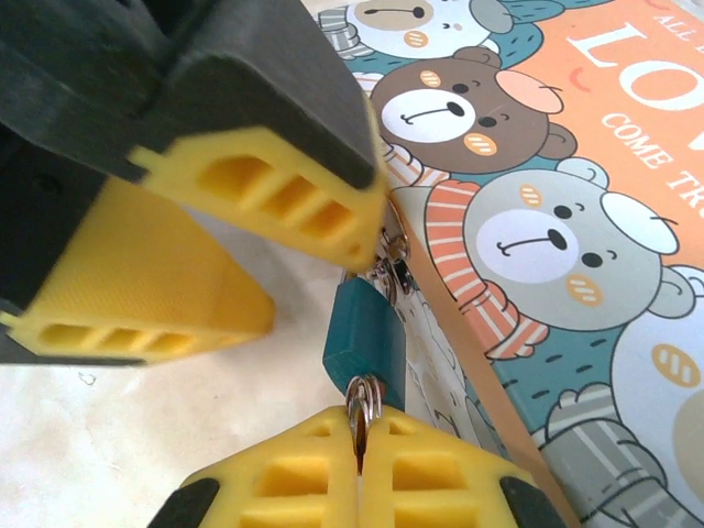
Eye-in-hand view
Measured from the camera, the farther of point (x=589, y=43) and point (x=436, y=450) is point (x=589, y=43).
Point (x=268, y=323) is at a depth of 12.9 cm.
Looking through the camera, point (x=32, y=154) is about 7.3 cm away.
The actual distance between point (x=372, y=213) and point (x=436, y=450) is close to 4.4 cm.
